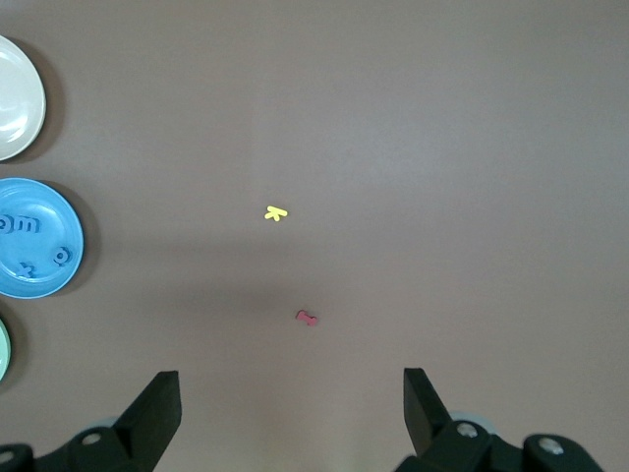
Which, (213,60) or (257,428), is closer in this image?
(213,60)

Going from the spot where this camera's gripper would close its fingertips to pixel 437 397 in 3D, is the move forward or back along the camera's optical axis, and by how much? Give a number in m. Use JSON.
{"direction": "back", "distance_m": 0.042}

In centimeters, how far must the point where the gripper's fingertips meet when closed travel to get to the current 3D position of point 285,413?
57.2

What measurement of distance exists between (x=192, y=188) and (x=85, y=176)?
0.585 feet

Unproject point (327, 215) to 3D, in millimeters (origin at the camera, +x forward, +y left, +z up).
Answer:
(629, -19, 36)

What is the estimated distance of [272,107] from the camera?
60.8 centimetres

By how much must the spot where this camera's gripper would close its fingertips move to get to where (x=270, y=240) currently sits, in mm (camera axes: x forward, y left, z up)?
(472, 65, 55)

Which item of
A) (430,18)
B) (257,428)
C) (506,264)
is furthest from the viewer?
(257,428)

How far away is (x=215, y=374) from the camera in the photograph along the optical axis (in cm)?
66.7

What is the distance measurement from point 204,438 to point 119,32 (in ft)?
2.299

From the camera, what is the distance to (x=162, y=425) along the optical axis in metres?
0.133

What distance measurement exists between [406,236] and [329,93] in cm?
26.2

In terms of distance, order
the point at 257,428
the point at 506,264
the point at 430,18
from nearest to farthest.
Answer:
the point at 430,18, the point at 506,264, the point at 257,428

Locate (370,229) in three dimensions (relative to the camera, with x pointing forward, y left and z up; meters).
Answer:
(0.631, -0.089, 0.013)

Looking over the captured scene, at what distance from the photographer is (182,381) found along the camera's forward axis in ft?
2.195

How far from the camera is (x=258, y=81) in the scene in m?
0.604

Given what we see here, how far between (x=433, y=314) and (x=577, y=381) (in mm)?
284

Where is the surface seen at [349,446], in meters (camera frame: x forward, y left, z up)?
(0.682, -0.059, -0.378)

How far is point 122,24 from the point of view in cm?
59.5

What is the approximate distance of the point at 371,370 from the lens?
66.3 cm

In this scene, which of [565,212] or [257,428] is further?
[257,428]

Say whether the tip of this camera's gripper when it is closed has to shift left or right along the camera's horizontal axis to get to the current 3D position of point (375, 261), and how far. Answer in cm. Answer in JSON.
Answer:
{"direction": "right", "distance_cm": 11.0}

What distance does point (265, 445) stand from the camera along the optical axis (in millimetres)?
683

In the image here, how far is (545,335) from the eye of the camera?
65.1 centimetres

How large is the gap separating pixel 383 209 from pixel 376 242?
2.16 inches

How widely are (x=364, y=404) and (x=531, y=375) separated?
0.975 feet

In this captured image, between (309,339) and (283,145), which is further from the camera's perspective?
(309,339)
